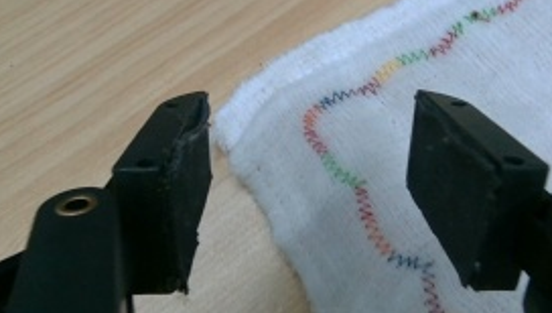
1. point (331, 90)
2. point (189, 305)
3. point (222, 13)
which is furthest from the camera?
point (222, 13)

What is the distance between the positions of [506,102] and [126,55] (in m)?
0.146

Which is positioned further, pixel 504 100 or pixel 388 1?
pixel 388 1

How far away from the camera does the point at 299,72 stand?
0.163 metres

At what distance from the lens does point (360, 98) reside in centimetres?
15.3

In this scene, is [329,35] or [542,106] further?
[329,35]

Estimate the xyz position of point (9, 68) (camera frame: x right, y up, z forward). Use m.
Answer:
(-0.118, 0.039, 0.193)

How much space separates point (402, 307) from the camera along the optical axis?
12.3 cm

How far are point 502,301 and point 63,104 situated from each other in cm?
17.0

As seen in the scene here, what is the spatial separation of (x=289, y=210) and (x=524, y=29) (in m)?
0.105

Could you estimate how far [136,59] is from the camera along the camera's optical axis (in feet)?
0.594

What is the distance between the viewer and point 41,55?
7.59 inches

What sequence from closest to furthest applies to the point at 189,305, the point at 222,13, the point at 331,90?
the point at 189,305 → the point at 331,90 → the point at 222,13

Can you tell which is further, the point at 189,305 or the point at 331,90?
the point at 331,90

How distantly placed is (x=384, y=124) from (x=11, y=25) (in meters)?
0.180

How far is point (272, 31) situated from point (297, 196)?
0.230 ft

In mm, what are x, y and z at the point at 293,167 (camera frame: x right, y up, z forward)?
(6, -4, 147)

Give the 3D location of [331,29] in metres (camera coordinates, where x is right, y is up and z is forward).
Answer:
(0.022, 0.049, 0.168)

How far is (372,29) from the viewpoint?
0.540ft

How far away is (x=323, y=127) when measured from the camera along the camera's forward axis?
151mm

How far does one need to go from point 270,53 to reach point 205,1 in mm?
44

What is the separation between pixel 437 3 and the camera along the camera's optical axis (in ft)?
0.537

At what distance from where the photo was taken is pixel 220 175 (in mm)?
152
